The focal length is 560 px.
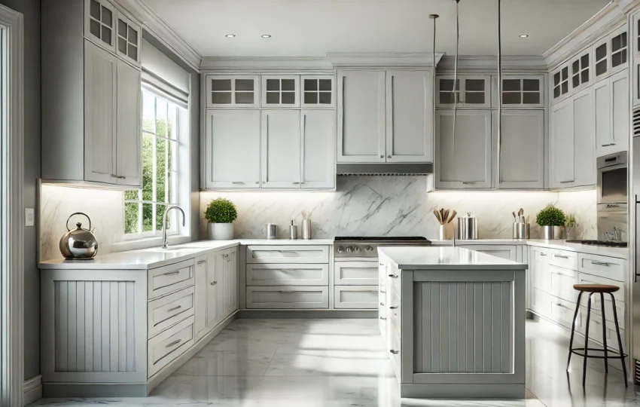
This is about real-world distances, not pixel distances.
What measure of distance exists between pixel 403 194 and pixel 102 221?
11.4ft

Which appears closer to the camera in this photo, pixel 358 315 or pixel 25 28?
pixel 25 28

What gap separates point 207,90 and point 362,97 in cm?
172

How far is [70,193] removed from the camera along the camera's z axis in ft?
12.6

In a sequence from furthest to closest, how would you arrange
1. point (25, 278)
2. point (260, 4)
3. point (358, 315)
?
point (358, 315)
point (260, 4)
point (25, 278)

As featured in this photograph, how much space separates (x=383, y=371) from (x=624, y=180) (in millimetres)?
2481

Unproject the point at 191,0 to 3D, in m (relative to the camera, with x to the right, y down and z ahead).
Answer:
(-1.01, -1.60, 4.40)

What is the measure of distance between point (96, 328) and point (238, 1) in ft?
8.75

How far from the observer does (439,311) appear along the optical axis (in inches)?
133

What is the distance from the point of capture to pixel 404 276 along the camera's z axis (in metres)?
3.38

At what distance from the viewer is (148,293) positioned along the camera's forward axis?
136 inches

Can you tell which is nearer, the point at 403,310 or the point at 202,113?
the point at 403,310

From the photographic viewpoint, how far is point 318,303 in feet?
19.4

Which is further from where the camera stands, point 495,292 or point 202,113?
point 202,113

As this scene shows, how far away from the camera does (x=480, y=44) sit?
558cm

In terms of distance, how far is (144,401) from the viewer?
3.37m

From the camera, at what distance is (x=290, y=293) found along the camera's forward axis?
233 inches

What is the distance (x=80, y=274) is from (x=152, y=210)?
1.93 meters

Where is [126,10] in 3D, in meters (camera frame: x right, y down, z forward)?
(-1.42, -1.41, 4.11)

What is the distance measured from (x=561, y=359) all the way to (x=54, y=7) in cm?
437

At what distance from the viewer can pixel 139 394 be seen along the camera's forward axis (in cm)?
344

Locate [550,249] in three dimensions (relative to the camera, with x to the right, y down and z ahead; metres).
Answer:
(2.19, 0.44, 5.32)

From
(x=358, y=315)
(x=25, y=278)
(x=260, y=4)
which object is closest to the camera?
(x=25, y=278)
